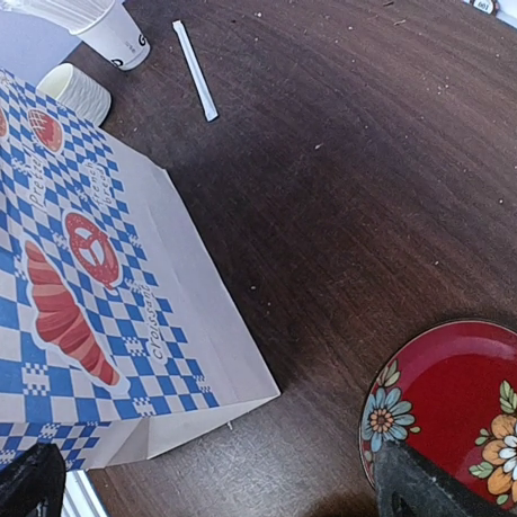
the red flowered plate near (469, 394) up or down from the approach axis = down
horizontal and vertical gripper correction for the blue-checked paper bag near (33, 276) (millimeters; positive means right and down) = -77, -24
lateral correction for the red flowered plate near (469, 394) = right
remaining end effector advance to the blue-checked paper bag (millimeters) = 71
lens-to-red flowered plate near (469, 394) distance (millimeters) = 229
